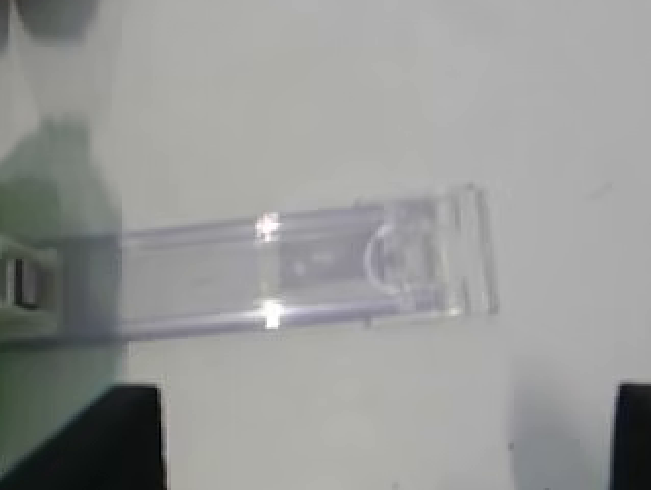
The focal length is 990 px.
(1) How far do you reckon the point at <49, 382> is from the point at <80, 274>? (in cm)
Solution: Best guess: 3.3 cm.
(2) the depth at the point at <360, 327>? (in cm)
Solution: Looks like 28.6 cm.
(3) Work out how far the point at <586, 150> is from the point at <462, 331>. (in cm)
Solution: 6.5 cm or so.
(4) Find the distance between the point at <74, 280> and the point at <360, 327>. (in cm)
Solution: Somewhere around 8.9 cm.
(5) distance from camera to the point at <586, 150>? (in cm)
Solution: Approximately 28.7 cm.
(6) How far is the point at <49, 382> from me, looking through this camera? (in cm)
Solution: About 30.0 cm.
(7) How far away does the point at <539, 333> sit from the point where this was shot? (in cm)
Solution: The point at <539, 333> sits about 27.6 cm away.
